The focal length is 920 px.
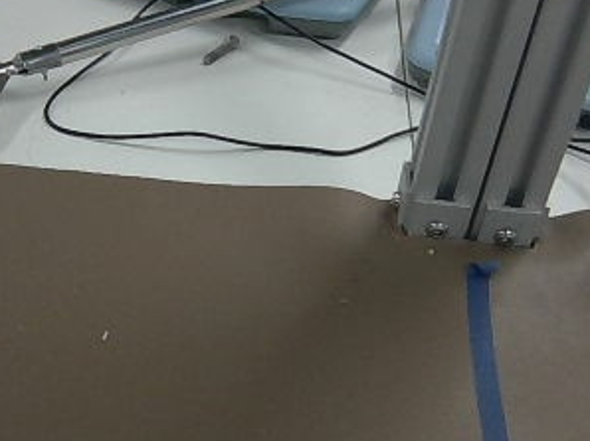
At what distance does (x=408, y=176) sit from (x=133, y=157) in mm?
279

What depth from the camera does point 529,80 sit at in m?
0.393

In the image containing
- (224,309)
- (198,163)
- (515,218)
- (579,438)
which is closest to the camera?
(579,438)

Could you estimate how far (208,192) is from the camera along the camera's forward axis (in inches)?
18.25

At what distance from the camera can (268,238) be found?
44.2 cm

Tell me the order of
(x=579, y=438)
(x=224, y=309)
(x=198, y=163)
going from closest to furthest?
1. (x=579, y=438)
2. (x=224, y=309)
3. (x=198, y=163)

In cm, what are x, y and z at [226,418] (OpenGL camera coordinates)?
(-2.7, -7.7, -35.9)

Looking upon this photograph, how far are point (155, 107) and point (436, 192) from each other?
33.7 centimetres

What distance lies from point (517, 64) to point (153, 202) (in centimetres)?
18.4

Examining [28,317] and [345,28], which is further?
[345,28]

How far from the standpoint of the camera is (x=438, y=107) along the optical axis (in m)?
0.405

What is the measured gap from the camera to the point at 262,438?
354 mm

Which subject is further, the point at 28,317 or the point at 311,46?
the point at 311,46

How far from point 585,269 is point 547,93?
0.318 feet

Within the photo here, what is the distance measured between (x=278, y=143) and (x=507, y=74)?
319mm

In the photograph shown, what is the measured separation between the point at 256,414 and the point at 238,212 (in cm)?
12.2

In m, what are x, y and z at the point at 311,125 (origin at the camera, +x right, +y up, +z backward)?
(0.013, 0.074, -0.714)

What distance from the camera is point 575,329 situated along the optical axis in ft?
1.370

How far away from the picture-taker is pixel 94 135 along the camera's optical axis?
0.676 metres

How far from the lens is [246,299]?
0.410 meters

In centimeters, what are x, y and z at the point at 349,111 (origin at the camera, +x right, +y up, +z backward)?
(4.3, 8.7, -73.6)

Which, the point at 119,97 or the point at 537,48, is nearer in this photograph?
the point at 537,48

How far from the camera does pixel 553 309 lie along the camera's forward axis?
1.393 feet
